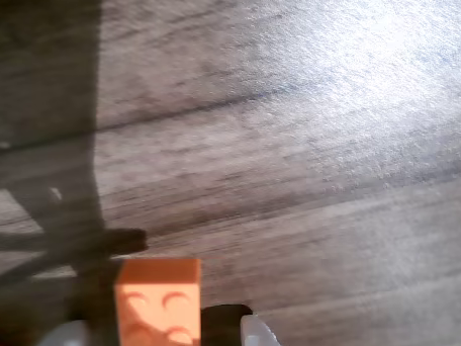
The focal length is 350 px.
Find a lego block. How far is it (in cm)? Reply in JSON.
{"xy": [157, 289], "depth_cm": 7.8}
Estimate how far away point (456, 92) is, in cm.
7.9
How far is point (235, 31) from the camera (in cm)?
7.5
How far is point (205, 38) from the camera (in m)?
0.07
